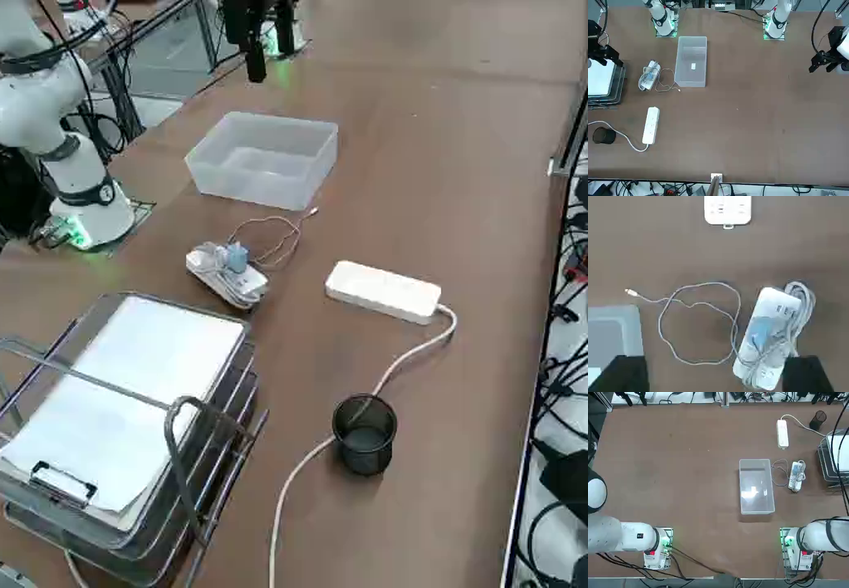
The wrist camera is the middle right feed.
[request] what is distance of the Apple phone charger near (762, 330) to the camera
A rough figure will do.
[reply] 578 millimetres
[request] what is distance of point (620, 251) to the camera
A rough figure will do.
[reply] 601 millimetres
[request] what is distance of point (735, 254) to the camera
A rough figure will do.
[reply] 584 millimetres
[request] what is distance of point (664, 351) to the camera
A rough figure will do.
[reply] 648 millimetres
